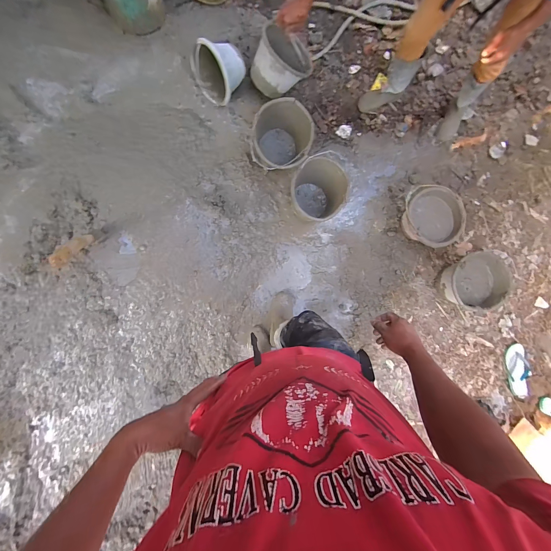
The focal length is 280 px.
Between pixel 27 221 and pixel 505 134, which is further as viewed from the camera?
pixel 505 134

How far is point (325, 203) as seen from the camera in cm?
156.3

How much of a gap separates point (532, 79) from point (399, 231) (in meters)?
1.320

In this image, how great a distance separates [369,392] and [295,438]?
0.150 meters

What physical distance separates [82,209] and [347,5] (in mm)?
1817

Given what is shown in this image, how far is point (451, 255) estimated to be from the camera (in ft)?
5.262

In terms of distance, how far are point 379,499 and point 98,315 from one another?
1.398 meters

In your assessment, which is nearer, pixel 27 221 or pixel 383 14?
pixel 27 221

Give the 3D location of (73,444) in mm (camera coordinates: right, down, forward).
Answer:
(-941, 785, 1309)

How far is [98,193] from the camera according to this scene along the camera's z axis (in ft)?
4.171

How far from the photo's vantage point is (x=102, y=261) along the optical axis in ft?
4.206

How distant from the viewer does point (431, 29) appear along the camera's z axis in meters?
1.143

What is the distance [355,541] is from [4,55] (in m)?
2.128

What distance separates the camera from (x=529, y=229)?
1.693 meters

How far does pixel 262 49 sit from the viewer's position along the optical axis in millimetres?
1275

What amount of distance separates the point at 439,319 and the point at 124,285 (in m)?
1.647

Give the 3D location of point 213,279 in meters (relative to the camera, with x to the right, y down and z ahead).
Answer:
(-0.298, 0.019, 1.358)

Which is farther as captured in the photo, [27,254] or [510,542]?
[27,254]

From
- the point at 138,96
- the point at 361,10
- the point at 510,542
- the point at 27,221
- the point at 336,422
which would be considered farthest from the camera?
the point at 361,10

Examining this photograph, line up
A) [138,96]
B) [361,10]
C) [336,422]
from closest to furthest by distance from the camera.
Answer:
[336,422], [138,96], [361,10]

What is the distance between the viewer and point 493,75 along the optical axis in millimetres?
1241

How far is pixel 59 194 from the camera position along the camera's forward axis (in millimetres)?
1244

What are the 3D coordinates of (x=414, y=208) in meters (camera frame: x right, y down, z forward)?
(0.729, -0.351, 1.479)
